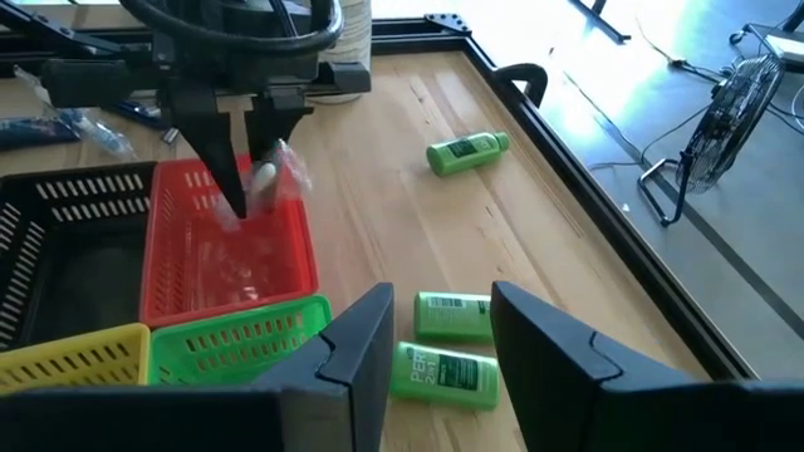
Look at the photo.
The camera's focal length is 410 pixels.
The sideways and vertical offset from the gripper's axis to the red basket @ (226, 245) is 0.175 metres left and 0.087 metres down.
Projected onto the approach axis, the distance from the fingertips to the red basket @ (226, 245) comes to 0.236 metres.
